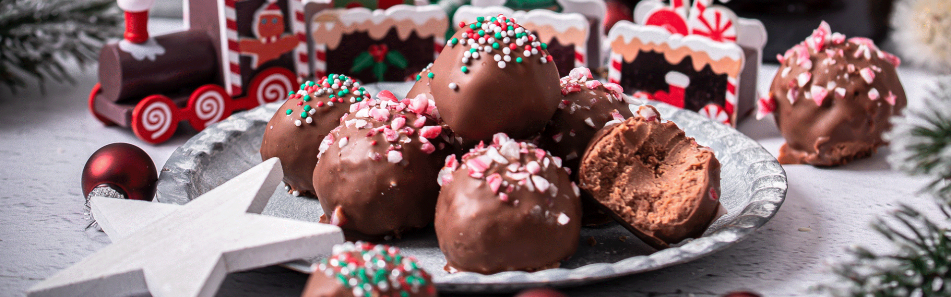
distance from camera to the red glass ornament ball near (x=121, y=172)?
11.4 inches
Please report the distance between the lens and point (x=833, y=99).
12.9 inches
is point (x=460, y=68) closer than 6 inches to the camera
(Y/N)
N
